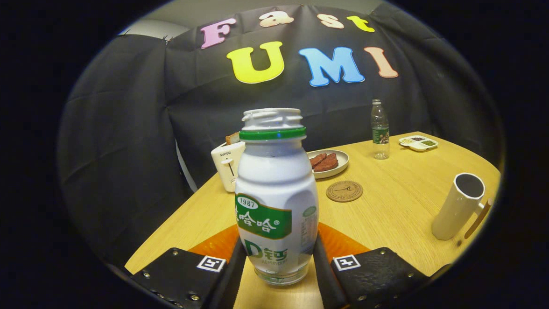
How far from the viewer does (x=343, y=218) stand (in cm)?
21.7

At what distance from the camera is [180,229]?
267 mm

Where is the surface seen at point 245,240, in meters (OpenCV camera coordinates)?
(-0.021, 0.068, 0.090)

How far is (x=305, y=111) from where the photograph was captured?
2.402 feet

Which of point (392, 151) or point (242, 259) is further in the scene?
point (392, 151)

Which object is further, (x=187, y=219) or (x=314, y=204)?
(x=187, y=219)

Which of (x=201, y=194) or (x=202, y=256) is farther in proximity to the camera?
(x=201, y=194)

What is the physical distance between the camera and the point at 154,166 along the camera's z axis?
0.599m

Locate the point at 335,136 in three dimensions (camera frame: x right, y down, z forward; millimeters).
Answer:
(319, -108, 752)

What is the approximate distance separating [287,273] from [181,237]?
0.906ft

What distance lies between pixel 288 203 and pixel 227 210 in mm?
315

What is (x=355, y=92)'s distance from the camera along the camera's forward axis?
687 millimetres

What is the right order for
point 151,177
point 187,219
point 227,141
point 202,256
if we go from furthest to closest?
point 151,177 > point 227,141 > point 187,219 > point 202,256

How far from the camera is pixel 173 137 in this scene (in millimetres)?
744

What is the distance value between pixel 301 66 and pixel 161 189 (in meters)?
1.026

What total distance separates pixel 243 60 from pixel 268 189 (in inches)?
33.93

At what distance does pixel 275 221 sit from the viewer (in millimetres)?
75

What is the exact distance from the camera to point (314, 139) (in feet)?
2.499

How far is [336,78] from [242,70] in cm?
50.4

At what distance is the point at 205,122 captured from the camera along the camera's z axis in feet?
2.468

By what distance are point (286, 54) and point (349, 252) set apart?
2.996ft

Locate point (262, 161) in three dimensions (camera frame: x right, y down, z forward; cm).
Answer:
(-0.6, 0.4, 7.9)

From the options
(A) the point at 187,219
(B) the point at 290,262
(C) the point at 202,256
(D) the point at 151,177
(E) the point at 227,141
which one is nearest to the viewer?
(C) the point at 202,256
